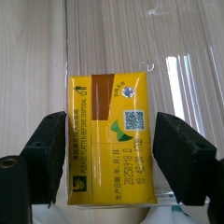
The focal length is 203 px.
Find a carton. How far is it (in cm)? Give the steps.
Location: (107, 140)
Opposite edges: (105, 75), (113, 205)
Apparent span = √((113 - 105)² + (205 - 75)²) = 130 px
Physical span ≈ 5.3 cm
Depth = focal length · physical span / apparent span = 203 · 5.3 / 130 = 8.3 cm
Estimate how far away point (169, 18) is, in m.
0.24
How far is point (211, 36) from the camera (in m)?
0.23
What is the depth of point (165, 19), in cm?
24.0
